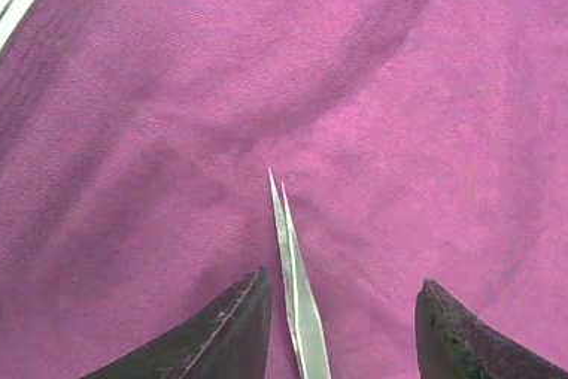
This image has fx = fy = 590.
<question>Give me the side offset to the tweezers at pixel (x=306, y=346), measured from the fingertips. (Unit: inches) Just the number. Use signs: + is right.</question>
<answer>-0.5</answer>
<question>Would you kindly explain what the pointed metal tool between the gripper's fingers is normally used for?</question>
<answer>It is normally used for gripping and picking up small things.</answer>
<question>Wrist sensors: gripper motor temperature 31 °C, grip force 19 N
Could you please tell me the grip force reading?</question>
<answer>The grip force reading is 19 N.</answer>
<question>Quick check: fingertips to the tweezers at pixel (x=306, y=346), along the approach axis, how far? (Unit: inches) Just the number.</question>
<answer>0.6</answer>
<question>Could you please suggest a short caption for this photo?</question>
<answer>Metal tweezers on purple cloth</answer>
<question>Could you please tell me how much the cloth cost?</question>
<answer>Sorry, I can't tell its price.</answer>
